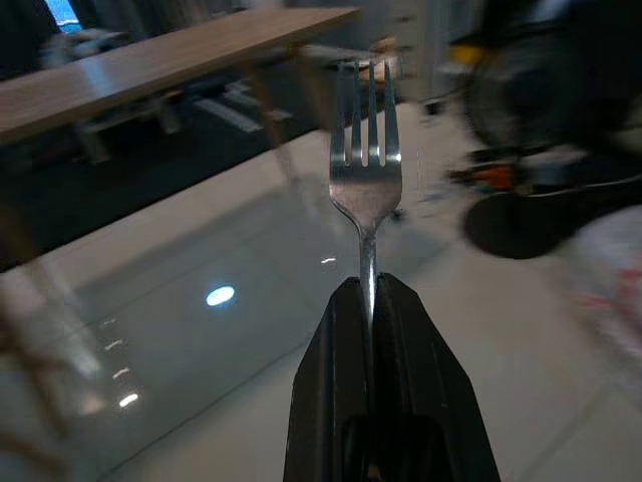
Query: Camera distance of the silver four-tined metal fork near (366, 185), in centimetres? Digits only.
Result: 12.4
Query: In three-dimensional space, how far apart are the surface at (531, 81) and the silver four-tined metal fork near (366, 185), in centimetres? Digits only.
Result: 104.3
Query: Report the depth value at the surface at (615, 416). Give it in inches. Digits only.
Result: 32.0
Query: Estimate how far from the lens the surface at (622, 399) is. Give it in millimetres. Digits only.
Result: 831
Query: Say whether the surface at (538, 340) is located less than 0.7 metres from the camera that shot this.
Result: Nope
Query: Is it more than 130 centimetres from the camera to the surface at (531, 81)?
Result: Nope
